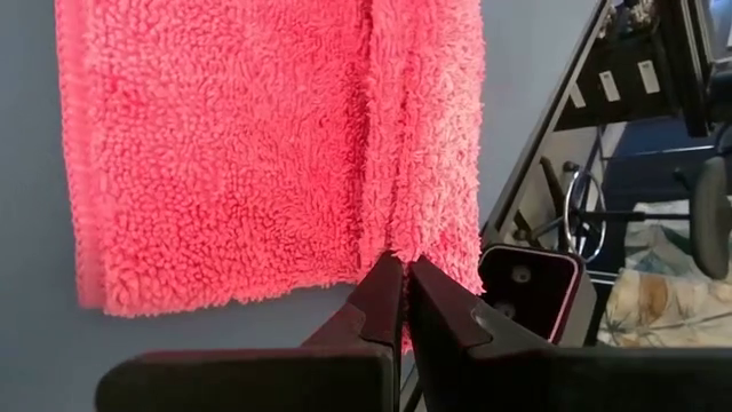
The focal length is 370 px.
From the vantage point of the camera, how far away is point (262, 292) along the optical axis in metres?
0.115

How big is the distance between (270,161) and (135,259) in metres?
0.046

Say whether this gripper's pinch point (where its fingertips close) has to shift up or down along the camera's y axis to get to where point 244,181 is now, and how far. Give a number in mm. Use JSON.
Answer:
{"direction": "up", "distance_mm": 28}

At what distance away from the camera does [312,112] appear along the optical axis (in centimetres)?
12.2

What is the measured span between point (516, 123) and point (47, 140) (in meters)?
0.200

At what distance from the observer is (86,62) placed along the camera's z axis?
86 millimetres

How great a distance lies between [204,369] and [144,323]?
0.078m

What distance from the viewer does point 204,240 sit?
10.7 cm

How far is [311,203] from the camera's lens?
0.122m

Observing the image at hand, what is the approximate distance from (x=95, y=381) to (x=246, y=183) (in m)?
0.063

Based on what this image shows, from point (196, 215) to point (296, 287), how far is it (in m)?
0.041

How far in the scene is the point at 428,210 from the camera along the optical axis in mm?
109

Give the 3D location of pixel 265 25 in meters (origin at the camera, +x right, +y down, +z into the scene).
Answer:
(-0.032, -0.057, 0.114)

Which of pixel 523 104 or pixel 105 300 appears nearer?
pixel 105 300

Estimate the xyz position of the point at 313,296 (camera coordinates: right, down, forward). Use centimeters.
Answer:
(-1.9, 3.0, 12.9)

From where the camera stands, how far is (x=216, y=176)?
0.108 m

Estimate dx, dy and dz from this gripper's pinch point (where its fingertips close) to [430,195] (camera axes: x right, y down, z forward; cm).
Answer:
(0.8, -2.3, 0.0)

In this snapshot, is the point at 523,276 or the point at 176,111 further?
the point at 523,276

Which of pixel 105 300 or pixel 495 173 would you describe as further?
pixel 495 173

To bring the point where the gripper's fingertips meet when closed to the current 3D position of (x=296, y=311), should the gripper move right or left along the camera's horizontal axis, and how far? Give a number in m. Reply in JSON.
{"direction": "left", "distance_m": 0.035}

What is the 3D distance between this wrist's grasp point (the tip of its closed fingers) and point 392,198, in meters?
0.022

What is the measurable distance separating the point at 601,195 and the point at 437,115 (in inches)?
69.99

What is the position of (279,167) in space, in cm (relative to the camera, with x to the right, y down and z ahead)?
(-2.9, -1.3, 11.8)

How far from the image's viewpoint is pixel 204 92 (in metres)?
0.106

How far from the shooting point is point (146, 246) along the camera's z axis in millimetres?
98
